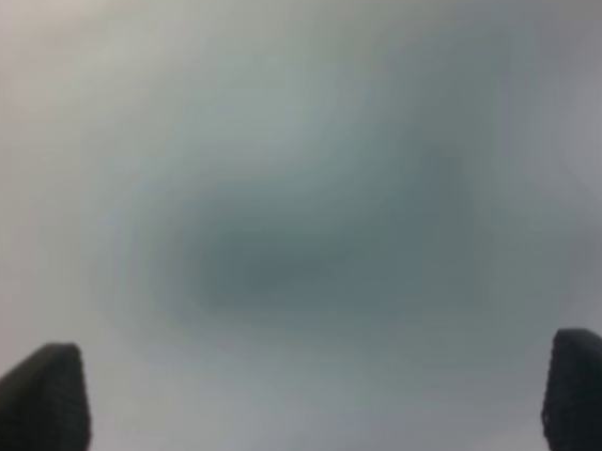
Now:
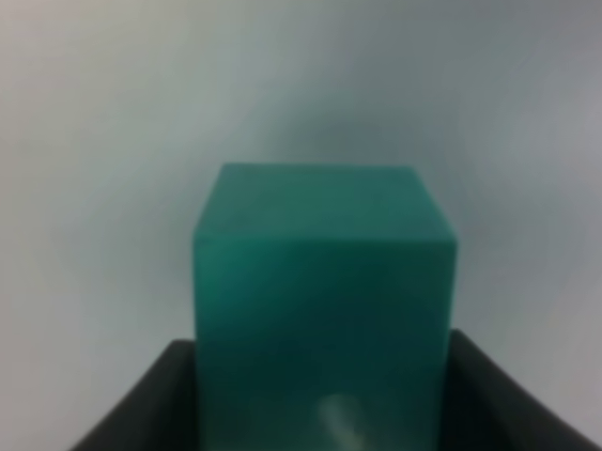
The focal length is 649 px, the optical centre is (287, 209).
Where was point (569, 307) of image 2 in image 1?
out of view
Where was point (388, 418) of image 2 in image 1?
out of view
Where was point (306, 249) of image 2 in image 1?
out of view
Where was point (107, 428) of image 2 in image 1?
on the gripper
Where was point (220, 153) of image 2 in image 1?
out of view
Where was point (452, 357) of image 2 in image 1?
moved
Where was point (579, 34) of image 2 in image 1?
[464, 441]
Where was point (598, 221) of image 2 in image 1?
out of view
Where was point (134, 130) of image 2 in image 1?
out of view
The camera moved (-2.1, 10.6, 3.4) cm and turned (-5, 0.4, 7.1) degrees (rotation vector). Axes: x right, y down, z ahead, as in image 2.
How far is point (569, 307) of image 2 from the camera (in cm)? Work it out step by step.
Same point in image 1: out of view, so can't triangulate
Estimated depth: about 23.9 cm
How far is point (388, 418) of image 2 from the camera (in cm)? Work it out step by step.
Same point in image 1: out of view, so can't triangulate
Estimated depth: about 12.4 cm
